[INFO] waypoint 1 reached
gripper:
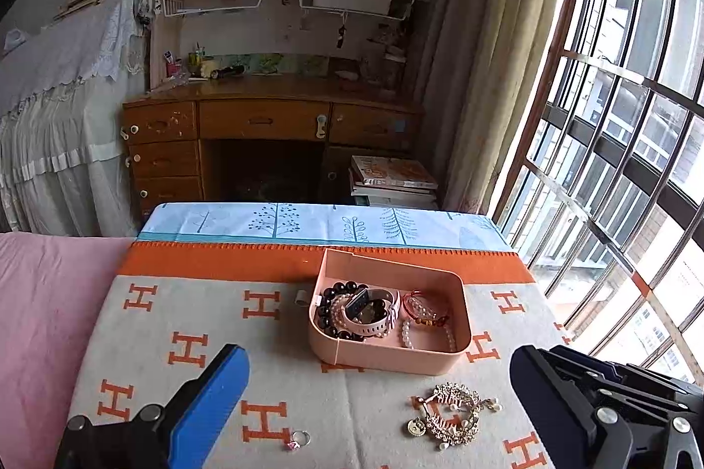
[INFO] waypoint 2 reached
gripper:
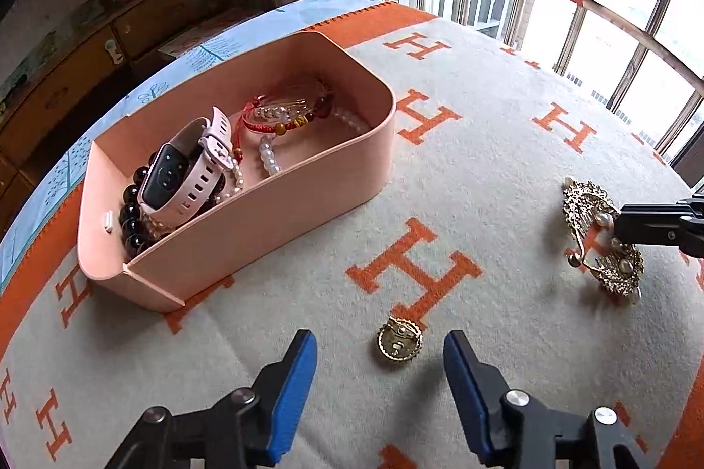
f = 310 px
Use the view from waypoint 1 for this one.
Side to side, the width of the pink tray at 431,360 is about 182 millimeters.
